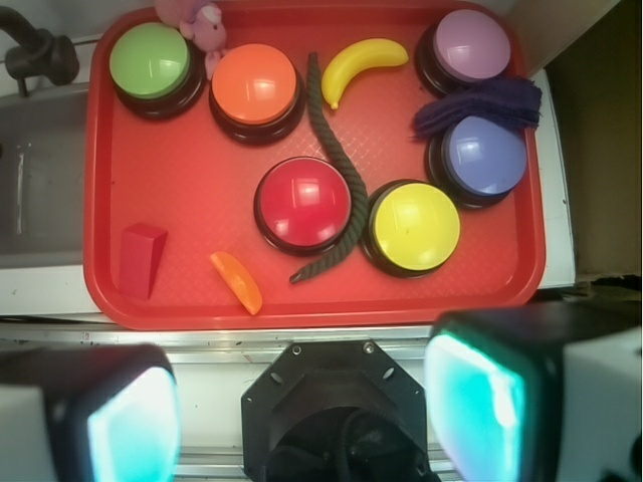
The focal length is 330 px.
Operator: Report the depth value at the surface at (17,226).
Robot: 31.1 cm
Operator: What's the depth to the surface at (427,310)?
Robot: 29.3 cm
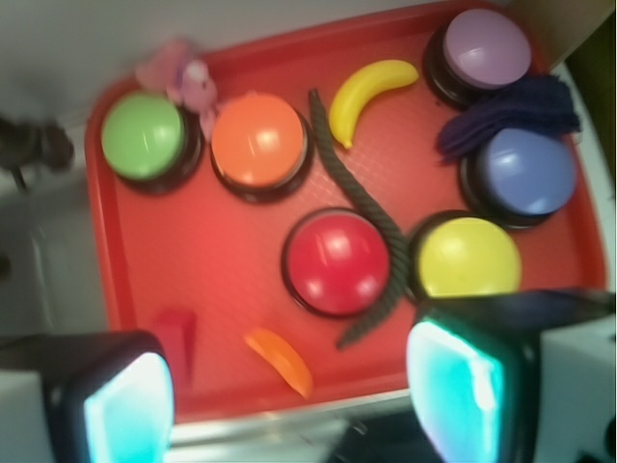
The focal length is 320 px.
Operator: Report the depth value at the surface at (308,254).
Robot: 23.7 cm
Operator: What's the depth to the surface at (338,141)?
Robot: 25.9 cm
